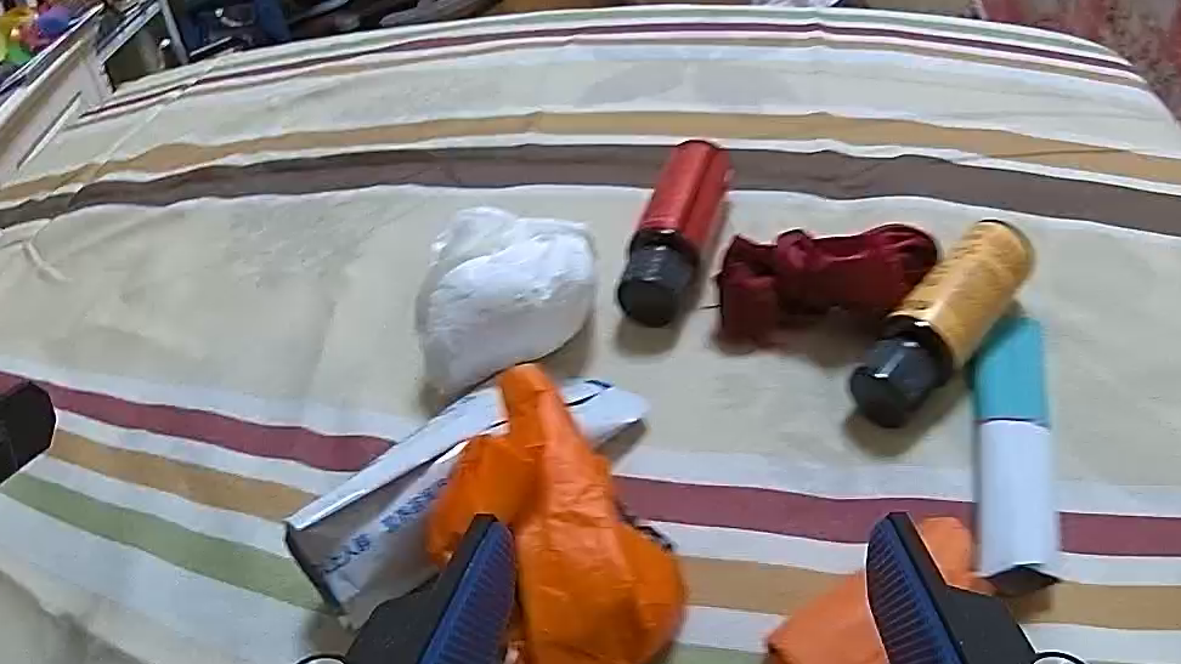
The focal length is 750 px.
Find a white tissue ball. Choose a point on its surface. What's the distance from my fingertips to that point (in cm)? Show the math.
Where the fingertips would meet: at (699, 551), depth ≈ 12.9 cm
White tissue ball: at (507, 294), depth ≈ 18.3 cm
Forward = object depth - fingertip depth = 18.3 - 12.9 = 5.4 cm
Right of the fingertips ≈ -4.7 cm
Down from the fingertips ≈ -4.9 cm
Total distance = sqrt(forward^2 + right^2 + down^2) = sqrt(5.4^2 + (-4.7)^2 + (-4.9)^2) = 8.7 cm
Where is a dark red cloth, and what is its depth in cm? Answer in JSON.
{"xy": [812, 277], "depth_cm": 20.0}
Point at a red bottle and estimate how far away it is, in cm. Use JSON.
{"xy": [679, 230], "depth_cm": 21.8}
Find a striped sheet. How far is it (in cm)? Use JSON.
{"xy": [230, 242], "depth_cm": 27.2}
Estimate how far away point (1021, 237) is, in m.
0.202
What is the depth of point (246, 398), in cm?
20.8
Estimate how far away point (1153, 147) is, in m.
0.282
